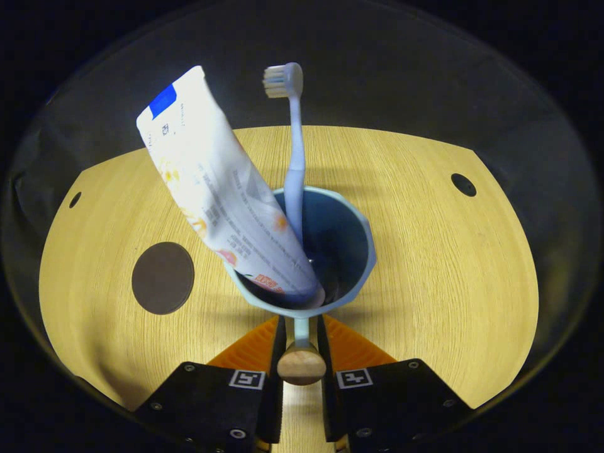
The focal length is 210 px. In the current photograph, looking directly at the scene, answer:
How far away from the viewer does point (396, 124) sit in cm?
33.6

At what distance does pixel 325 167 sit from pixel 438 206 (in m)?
0.198

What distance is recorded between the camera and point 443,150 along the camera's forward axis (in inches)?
13.65

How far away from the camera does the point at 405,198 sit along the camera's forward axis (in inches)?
10.82

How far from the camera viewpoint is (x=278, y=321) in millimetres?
130

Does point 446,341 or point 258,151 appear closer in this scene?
point 446,341

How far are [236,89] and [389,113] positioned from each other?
28.6 centimetres

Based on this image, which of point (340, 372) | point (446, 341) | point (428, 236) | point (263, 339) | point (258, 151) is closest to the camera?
point (340, 372)

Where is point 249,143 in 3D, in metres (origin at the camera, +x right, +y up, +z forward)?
(-0.097, 0.178, 0.340)

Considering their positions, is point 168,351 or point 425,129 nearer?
point 168,351

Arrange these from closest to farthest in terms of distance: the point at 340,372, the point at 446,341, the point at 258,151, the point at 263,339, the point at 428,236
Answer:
1. the point at 340,372
2. the point at 263,339
3. the point at 446,341
4. the point at 428,236
5. the point at 258,151

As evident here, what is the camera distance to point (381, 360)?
6.9cm

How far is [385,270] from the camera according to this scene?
21.8cm

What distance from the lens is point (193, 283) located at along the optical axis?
0.212 metres

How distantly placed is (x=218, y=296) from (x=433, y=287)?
0.261 meters

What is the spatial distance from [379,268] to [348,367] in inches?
6.66

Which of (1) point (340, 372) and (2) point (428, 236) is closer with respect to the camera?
(1) point (340, 372)

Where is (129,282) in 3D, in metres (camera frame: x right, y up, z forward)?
(-0.258, -0.093, 0.208)

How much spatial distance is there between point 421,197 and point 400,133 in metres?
0.202

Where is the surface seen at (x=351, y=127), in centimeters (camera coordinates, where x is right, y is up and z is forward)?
(10.2, 23.2, 36.1)

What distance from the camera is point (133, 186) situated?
302 mm

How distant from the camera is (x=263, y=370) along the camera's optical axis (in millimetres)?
66

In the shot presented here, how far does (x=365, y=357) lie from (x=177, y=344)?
22.6cm
